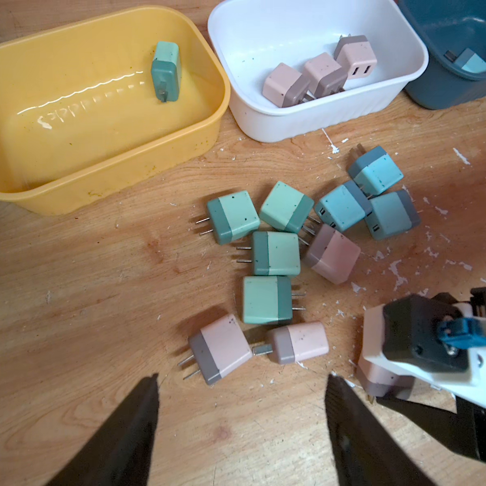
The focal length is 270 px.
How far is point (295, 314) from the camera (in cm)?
27.2
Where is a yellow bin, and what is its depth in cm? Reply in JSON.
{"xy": [60, 127], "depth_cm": 31.2}
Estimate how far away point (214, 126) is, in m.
0.274
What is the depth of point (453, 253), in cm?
31.0
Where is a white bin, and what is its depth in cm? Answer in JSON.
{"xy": [263, 33], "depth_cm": 36.4}
